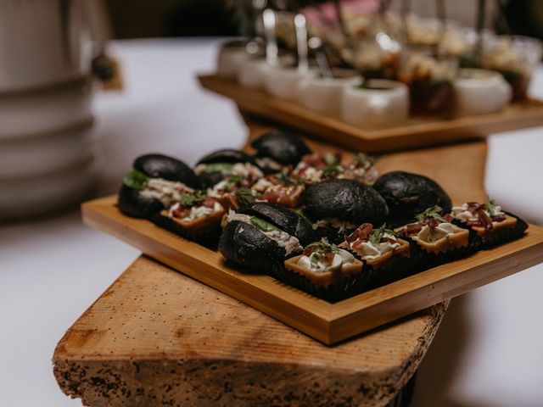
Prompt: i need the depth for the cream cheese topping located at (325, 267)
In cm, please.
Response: 62.8 cm

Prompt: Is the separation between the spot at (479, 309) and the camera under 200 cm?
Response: yes

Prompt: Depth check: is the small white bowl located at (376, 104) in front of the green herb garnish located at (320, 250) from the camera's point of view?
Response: no

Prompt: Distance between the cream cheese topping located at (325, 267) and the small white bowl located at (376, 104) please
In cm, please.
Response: 36.2 cm

